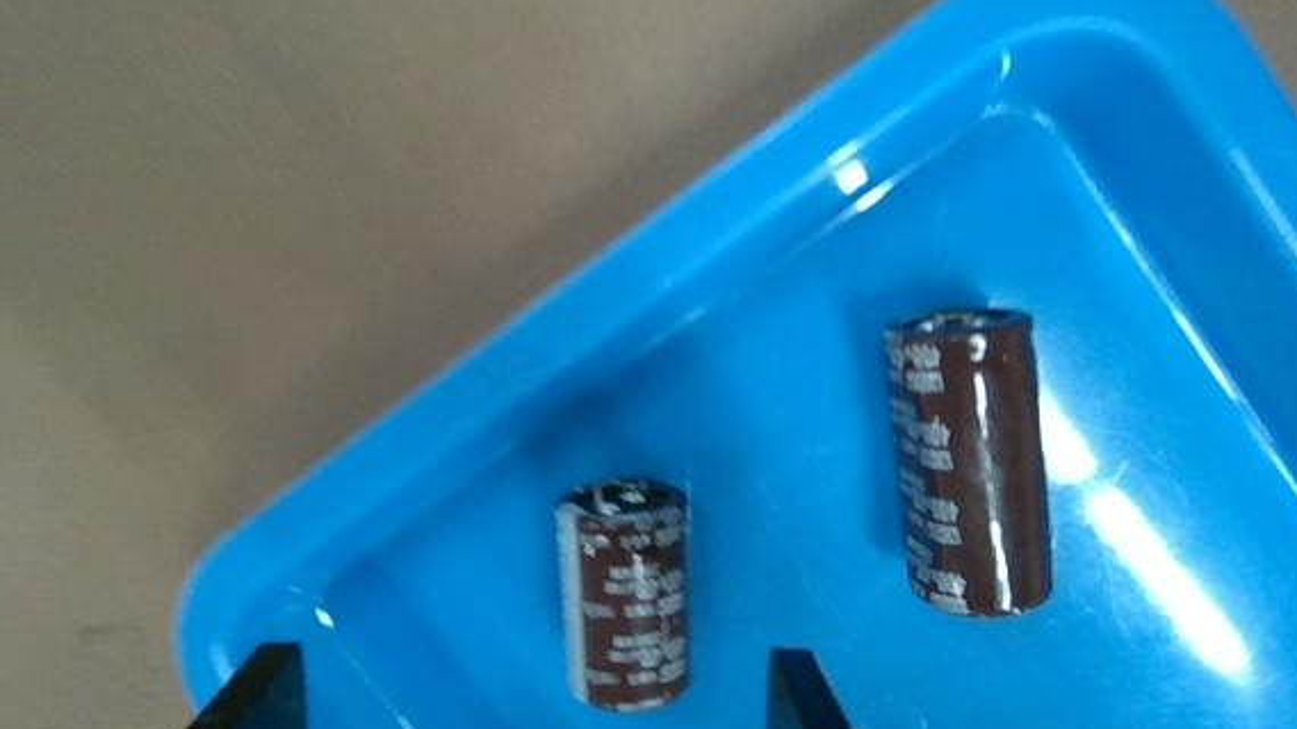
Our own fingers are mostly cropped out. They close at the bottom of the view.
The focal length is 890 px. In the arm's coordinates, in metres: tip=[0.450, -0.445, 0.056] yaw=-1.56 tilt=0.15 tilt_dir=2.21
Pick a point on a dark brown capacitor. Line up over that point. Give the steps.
Dark brown capacitor: at (960, 365)
Spot straight below the gripper: (561, 624)
Error right in the picture ≈ 0.082 m
Error up in the picture ≈ 0.059 m
Picture right, in the arm's axes = (cos(yaw), sin(yaw)) = (cos(-1.56), sin(-1.56)) = (0.011, -1.000)
Picture up, in the arm's axes = (-sin(yaw), cos(yaw)) = (1.000, 0.011)
Move = error right × picture right + error up × picture up = 0.082 × (0.011, -1.000) + 0.059 × (1.000, 0.011) = (0.060, -0.081) m
New position = tip + move = (0.450, -0.445) + (0.060, -0.081) = (0.510, -0.526) m
Distance to move = √(0.060² + (-0.081)²) = 0.101 m
Lined up before moving (within 0.02 m)? 0.101 ≥ 0.02, so no
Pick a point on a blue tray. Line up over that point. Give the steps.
Blue tray: at (1072, 149)
Spot straight below the gripper: (561, 624)
Error right in the picture ≈ 0.110 m
Error up in the picture ≈ 0.102 m
Picture right, in the arm's axes = (cos(yaw), sin(yaw)) = (cos(-1.56), sin(-1.56)) = (0.011, -1.000)
Picture up, in the arm's axes = (-sin(yaw), cos(yaw)) = (1.000, 0.011)
Move = error right × picture right + error up × picture up = 0.110 × (0.011, -1.000) + 0.102 × (1.000, 0.011) = (0.103, -0.109) m
New position = tip + move = (0.450, -0.445) + (0.103, -0.109) = (0.553, -0.554) m
Distance to move = √(0.103² + (-0.109)²) = 0.150 m
Lined up before moving (within 0.02 m)? 0.150 ≥ 0.02, so no
